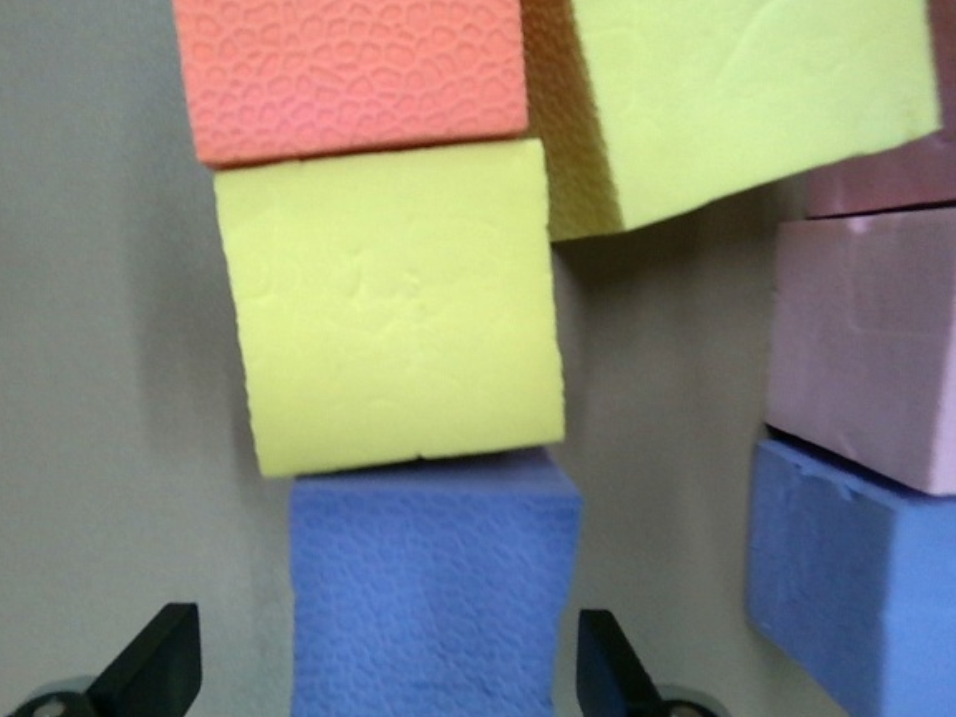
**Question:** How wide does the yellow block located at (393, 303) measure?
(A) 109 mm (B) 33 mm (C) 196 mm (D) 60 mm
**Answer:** D

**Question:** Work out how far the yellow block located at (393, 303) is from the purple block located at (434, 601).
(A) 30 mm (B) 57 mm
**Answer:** B

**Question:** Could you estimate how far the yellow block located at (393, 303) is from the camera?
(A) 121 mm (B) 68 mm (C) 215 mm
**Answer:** A

